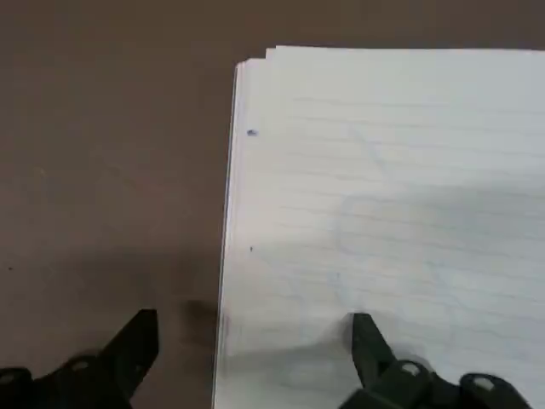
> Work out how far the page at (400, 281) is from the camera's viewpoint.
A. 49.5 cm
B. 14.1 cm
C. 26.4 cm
B
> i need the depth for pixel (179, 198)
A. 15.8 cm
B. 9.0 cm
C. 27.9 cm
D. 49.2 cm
A
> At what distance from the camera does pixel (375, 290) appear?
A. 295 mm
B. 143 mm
B
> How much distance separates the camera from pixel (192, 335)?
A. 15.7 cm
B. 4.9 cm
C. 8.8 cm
A
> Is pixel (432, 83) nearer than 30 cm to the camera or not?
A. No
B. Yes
B
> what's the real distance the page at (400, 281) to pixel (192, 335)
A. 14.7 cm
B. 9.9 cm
B
